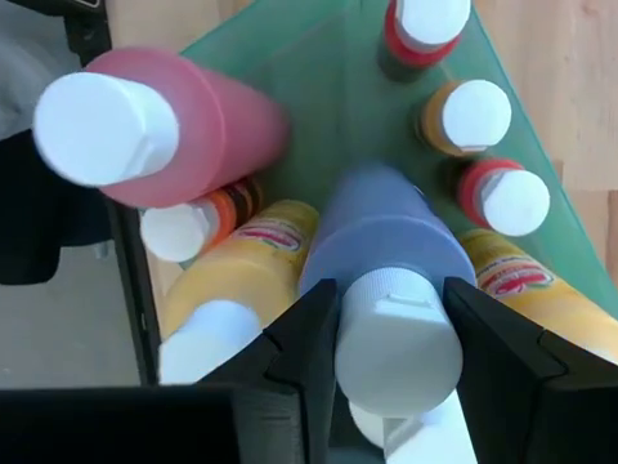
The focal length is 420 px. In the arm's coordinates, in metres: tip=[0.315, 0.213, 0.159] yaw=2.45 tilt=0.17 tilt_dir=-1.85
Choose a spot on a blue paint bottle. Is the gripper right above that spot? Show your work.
Blue paint bottle: at (381, 245)
Where the gripper would land: (400, 299)
Error right in the picture: about -0.005 m
Error up in the picture: about 0.014 m
Picture right, in the arm's axes = (cos(yaw), sin(yaw)) = (cos(2.45), sin(2.45)) = (-0.770, 0.638)
Picture up, in the arm's axes = (-sin(yaw), cos(yaw)) = (-0.638, -0.770)
Move = error right * picture right + error up * picture up = -0.005 * (-0.770, 0.638) + 0.014 * (-0.638, -0.770) = (-0.005, -0.014) m
Target = tip + move = (0.315, 0.213) + (-0.005, -0.014) = (0.310, 0.199) m
Length of the move = sqrt((-0.005)^2 + (-0.014)^2) = 0.015 m
Lined up (within 0.02 m)? 0.015 < 0.02, so yes
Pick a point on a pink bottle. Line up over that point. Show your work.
Pink bottle: at (170, 123)
Where the gripper would land: (400, 299)
Error right in the picture: about -0.065 m
Error up in the picture: about 0.045 m
Picture right, in the arm's axes = (cos(yaw), sin(yaw)) = (cos(2.45), sin(2.45)) = (-0.770, 0.638)
Picture up, in the arm's axes = (-sin(yaw), cos(yaw)) = (-0.638, -0.770)
Move = error right * picture right + error up * picture up = -0.065 * (-0.770, 0.638) + 0.045 * (-0.638, -0.770) = (0.021, -0.076) m
Target = tip + move = (0.315, 0.213) + (0.021, -0.076) = (0.336, 0.137) m
Length of the move = sqrt(0.021^2 + (-0.076)^2) = 0.079 m
Lined up before the move (within 0.02 m)? 0.079 >= 0.02, so no
